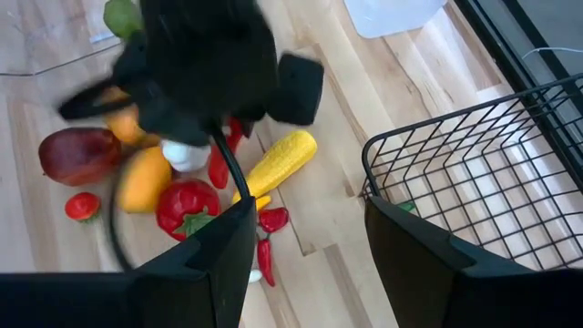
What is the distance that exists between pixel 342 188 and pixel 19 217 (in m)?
0.39

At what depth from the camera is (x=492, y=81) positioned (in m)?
0.42

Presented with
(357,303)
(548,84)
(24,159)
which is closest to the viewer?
(548,84)

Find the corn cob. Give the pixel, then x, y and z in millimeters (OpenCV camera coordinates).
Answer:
[277, 164], at (-15, 3, 343)

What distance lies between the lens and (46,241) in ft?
1.13

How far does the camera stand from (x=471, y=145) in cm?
35.6

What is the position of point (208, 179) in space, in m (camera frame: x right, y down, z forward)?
(-0.102, 0.023, 0.368)

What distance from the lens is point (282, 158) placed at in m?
0.34

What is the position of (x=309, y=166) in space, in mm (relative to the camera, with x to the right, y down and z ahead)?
(24, 6, 377)

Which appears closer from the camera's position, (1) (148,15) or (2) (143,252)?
(1) (148,15)

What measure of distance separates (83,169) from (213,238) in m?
0.33

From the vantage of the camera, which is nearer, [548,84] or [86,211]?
[548,84]

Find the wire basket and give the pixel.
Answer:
(474, 173)

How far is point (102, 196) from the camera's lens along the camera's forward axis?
0.36 meters

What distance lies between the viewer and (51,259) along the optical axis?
34.0 centimetres

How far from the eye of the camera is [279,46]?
0.43 metres

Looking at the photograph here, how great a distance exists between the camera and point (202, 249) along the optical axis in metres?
0.07

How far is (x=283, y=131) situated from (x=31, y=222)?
324 mm

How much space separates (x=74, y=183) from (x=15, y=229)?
0.331 ft
